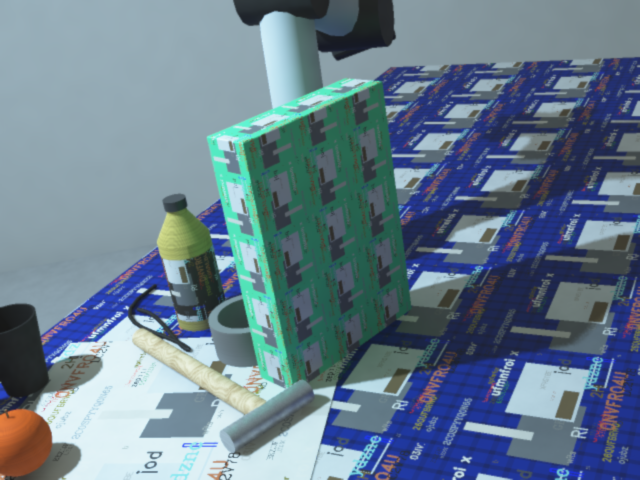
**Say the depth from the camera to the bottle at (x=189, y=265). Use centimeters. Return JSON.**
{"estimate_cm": 108.1}

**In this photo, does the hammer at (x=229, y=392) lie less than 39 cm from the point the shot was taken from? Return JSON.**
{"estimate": false}

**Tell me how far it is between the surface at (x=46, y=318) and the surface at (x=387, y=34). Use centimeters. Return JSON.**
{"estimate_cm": 241.3}

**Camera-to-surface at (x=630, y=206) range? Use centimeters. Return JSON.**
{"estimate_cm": 125.5}

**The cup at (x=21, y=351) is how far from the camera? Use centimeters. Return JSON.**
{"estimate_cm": 101.2}

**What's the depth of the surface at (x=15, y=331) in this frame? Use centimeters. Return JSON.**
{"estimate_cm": 99.7}

